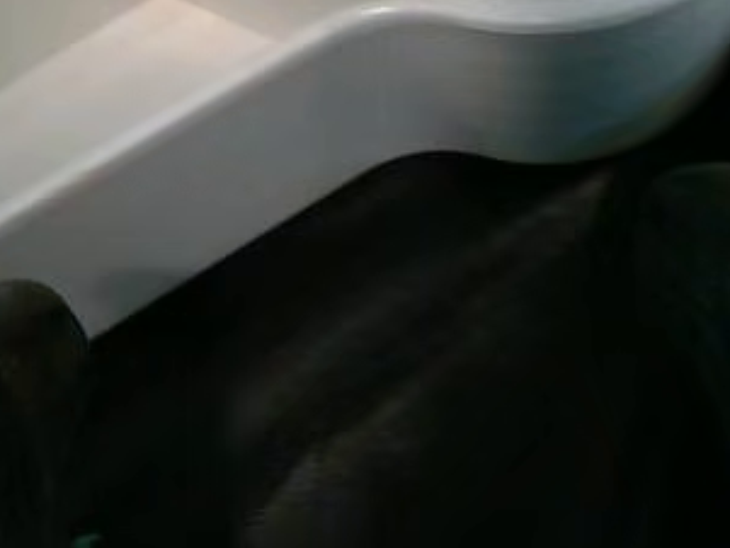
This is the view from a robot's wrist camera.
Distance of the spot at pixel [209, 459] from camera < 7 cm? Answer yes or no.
No

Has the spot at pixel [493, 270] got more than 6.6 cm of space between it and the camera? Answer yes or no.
Yes

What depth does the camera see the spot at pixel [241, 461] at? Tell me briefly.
Depth: 12.5 cm.

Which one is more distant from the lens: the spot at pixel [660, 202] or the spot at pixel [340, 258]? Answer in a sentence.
The spot at pixel [340, 258] is further away.

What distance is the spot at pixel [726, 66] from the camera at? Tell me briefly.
About 13.5 cm from the camera.

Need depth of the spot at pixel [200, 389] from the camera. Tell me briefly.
Around 12.9 cm.

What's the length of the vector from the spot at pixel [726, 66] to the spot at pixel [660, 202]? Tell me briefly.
Somewhere around 4.8 cm.

